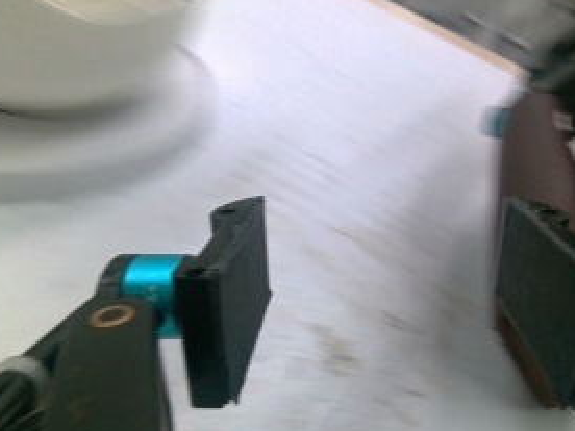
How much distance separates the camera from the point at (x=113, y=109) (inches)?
The camera is 8.7 in from the point at (x=113, y=109).

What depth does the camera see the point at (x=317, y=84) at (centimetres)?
That's 32.1 cm.

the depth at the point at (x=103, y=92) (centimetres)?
Looks like 19.4 cm.

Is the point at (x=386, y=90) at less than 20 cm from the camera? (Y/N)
N

